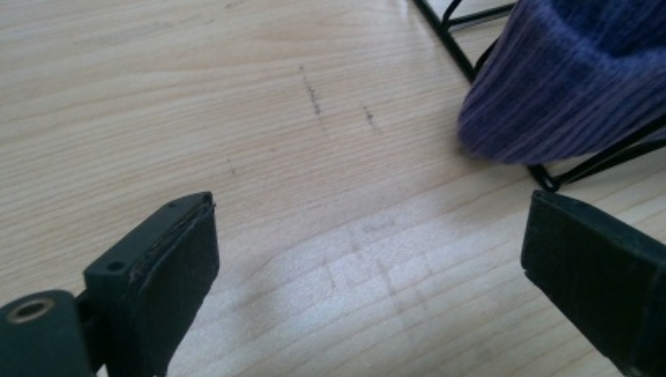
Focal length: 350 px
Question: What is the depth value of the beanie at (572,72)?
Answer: Roughly 93 millimeters from the viewpoint.

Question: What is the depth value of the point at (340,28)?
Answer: Roughly 176 millimeters from the viewpoint.

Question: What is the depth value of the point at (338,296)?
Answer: Roughly 125 millimeters from the viewpoint.

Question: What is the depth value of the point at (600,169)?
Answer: Roughly 144 millimeters from the viewpoint.

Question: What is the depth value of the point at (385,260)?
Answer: Roughly 130 millimeters from the viewpoint.

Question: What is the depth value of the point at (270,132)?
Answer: Roughly 152 millimeters from the viewpoint.

